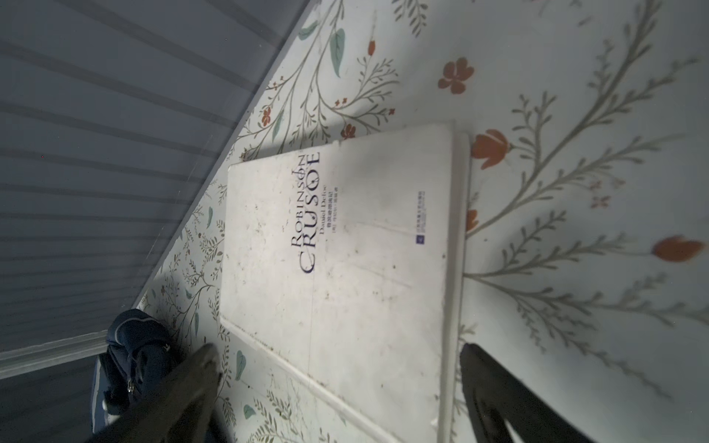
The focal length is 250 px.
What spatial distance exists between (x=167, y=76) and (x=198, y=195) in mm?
161

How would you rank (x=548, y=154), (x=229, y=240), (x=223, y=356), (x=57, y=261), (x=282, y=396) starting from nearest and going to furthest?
(x=548, y=154) < (x=282, y=396) < (x=229, y=240) < (x=223, y=356) < (x=57, y=261)

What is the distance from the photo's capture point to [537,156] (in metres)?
0.10

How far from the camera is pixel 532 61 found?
0.10 m

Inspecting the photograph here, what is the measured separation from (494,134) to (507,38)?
0.04 metres

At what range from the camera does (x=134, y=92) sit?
0.806ft

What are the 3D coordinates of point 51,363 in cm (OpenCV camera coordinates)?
(-76.5, 36.5, 65.4)

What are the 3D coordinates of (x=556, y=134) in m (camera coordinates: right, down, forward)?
(0.085, -0.030, 0.098)

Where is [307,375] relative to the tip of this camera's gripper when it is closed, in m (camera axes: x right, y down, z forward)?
(-0.021, 0.047, 0.068)

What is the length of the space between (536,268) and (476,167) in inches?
1.87

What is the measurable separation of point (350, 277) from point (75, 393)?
971mm

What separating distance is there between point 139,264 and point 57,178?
27.6 centimetres

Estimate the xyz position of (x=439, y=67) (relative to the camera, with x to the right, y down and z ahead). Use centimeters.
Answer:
(5.1, -7.3, 13.1)

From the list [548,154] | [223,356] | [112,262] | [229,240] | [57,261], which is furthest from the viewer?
[112,262]

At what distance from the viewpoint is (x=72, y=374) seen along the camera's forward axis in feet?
2.21

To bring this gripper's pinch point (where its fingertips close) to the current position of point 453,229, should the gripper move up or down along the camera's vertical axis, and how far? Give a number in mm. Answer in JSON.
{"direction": "up", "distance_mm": 45}

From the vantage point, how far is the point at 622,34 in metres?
0.09

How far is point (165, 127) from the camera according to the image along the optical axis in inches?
11.37

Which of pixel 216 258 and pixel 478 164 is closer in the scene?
pixel 478 164

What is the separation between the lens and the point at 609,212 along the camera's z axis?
88mm

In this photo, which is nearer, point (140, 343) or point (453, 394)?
point (453, 394)

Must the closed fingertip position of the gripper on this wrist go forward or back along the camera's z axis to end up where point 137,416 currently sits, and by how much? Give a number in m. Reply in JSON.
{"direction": "back", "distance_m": 0.032}

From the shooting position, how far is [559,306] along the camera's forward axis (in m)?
0.10

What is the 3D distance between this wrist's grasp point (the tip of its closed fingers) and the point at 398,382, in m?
0.05

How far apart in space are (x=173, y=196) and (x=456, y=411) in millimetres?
430

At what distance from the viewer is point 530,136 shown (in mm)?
104

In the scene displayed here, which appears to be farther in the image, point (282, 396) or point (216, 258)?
point (216, 258)
